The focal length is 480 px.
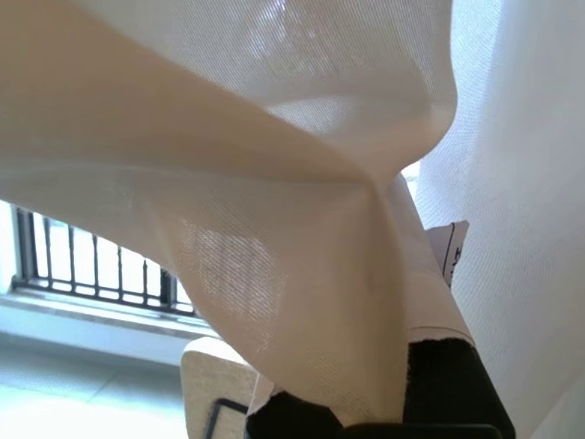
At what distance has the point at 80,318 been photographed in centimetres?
233.6

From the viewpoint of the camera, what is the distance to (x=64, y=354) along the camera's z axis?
2.42m

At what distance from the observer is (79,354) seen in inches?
95.17

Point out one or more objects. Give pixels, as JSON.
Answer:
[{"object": "curtains", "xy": [256, 184]}]

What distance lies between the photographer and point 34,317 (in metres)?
2.38
